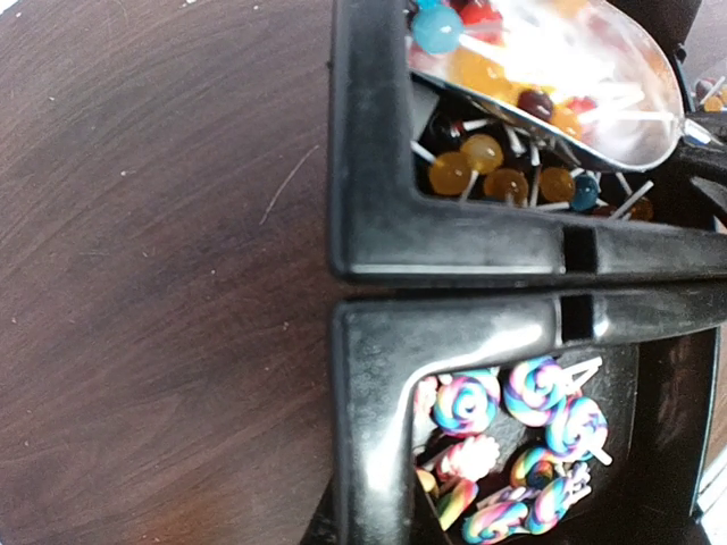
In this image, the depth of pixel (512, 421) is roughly 11.7 cm.
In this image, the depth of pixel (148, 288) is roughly 19.2 cm.
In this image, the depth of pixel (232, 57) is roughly 20.6 cm.
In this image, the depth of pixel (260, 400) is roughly 19.3 cm.
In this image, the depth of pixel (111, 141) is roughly 19.5 cm.
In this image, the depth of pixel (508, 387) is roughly 11.3 cm.
